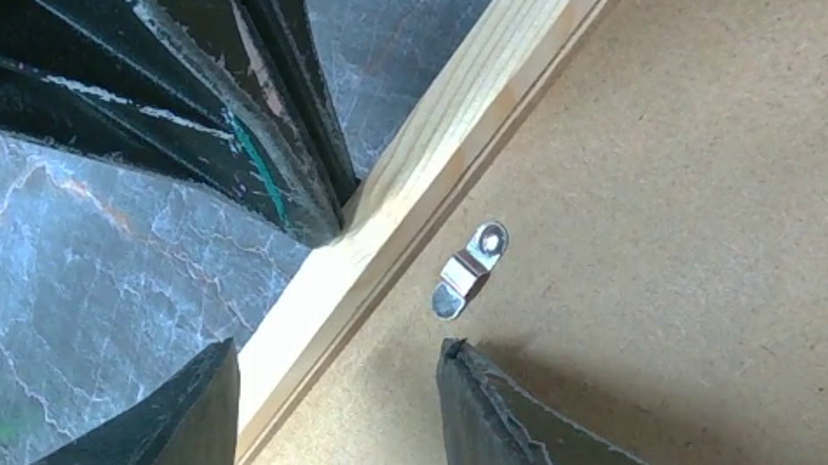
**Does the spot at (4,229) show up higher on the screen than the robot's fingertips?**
Yes.

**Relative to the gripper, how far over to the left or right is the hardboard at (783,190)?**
2.8 in to the right.

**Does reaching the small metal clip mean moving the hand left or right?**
Right.

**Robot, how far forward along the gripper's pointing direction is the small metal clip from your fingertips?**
0.6 in.

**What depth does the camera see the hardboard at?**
4.6 in.

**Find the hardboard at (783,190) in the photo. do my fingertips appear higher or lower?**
Lower.

